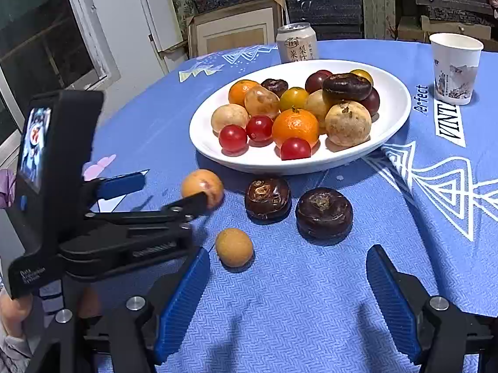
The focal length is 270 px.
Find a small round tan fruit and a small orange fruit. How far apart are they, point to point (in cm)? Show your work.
Small round tan fruit: at (347, 120), depth: about 23.6 cm
Small orange fruit: at (296, 122), depth: about 24.6 cm
Offset across the image: about 4.6 cm
Depth offset = 24.6 - 23.6 = 1.0 cm
Total distance = sqrt(offset across the image^2 + depth offset^2) = sqrt(4.6^2 + 1.0^2) = 4.7 cm
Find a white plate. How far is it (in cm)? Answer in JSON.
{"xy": [396, 102], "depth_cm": 28.2}
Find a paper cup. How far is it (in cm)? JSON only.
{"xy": [457, 53], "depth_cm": 25.0}
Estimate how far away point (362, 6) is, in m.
1.095
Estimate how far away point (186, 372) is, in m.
0.136
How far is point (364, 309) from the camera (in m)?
0.152
